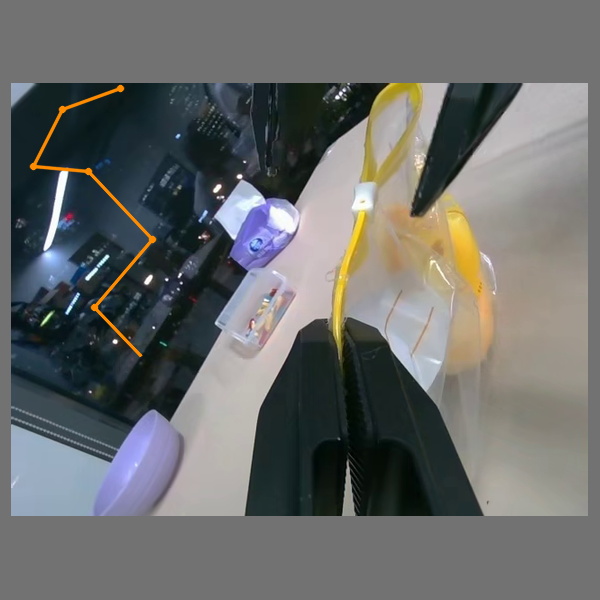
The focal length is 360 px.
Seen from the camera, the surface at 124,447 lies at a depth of 440 mm.
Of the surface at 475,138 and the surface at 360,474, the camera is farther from the surface at 475,138.
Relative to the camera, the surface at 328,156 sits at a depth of 780 mm.
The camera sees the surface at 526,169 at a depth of 246 mm.
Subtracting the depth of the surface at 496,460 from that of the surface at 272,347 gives 261 mm.
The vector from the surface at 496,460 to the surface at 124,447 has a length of 430 mm.
